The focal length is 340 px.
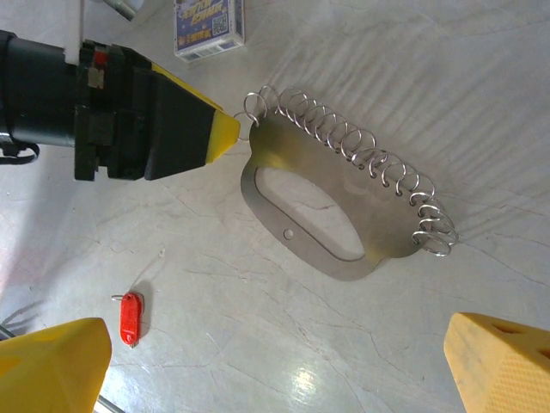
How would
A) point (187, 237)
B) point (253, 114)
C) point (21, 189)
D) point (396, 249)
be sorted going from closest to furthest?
point (396, 249) < point (253, 114) < point (187, 237) < point (21, 189)

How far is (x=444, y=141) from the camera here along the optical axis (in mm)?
208

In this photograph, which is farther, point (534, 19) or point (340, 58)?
point (340, 58)

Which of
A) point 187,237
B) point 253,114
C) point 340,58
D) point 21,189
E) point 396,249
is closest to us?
point 396,249

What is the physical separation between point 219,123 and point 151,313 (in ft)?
0.662

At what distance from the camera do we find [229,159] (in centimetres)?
27.8

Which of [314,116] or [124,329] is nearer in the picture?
[314,116]

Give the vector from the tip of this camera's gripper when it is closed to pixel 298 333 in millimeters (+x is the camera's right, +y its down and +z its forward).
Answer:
(19, 57, 154)

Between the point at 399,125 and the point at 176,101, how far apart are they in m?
0.140

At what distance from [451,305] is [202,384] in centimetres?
20.7

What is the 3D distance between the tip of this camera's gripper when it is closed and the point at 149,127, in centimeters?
14.2

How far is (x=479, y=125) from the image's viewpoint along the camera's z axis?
0.655 feet

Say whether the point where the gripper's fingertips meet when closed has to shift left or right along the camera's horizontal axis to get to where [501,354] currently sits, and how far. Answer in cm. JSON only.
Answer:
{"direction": "right", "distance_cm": 4.8}

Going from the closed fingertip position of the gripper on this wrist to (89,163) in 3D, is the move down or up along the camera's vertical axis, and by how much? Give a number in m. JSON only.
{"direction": "up", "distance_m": 0.058}

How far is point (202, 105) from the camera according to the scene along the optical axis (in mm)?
192

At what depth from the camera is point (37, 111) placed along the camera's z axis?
173 millimetres

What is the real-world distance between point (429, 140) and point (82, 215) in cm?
34.3

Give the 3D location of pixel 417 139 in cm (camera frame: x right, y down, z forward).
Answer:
(9.3, -4.3, 21.5)

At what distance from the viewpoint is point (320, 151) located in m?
0.242

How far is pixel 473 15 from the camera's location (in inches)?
7.98

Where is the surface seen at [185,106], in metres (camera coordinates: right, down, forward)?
(-0.048, -0.056, 0.187)

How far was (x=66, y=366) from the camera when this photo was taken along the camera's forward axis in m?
0.076

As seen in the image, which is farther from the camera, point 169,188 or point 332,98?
point 169,188

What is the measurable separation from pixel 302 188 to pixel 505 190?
4.96 inches

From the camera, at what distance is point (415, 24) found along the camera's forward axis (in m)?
0.217

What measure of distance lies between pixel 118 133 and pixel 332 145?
13.8 centimetres

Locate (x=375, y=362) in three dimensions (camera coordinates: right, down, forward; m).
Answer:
(0.070, 0.103, 0.222)
